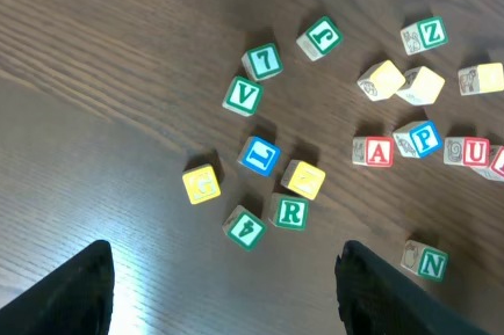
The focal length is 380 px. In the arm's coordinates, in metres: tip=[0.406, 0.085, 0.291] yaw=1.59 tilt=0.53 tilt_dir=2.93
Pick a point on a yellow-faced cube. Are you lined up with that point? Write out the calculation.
Yellow-faced cube: pixel (419, 92)
Where the gripper would land: (182, 179)
Error right in the picture ≈ 0.243 m
Error up in the picture ≈ 0.091 m
Picture right, in the arm's axes = (cos(yaw), sin(yaw)) = (cos(1.59), sin(1.59)) = (-0.019, 1.000)
Picture up, in the arm's axes = (-sin(yaw), cos(yaw)) = (-1.000, -0.019)
Move = error right × picture right + error up × picture up = 0.243 × (-0.019, 1.000) + 0.091 × (-1.000, -0.019) = (-0.096, 0.241) m
Goal = tip + move = (0.406, 0.085) + (-0.096, 0.241) = (0.310, 0.326) m
Length of the move = √((-0.096)² + 0.241²) = 0.259 m
Lined up (within 0.02 m)? 0.259 ≥ 0.02, so no
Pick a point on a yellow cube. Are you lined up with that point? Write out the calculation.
Yellow cube: pixel (200, 180)
Where the gripper would land: (182, 179)
Error right in the picture ≈ 0.017 m
Error up in the picture ≈ 0.000 m
Picture right, in the arm's axes = (cos(yaw), sin(yaw)) = (cos(1.59), sin(1.59)) = (-0.019, 1.000)
Picture up, in the arm's axes = (-sin(yaw), cos(yaw)) = (-1.000, -0.019)
Move = error right × picture right + error up × picture up = 0.017 × (-0.019, 1.000) + 0.000 × (-1.000, -0.019) = (0.000, 0.017) m
Goal = tip + move = (0.406, 0.085) + (0.000, 0.017) = (0.406, 0.102) m
Length of the move = √(0.000² + 0.017²) = 0.017 m
Lined up (within 0.02 m)? 0.017 < 0.02, so yes
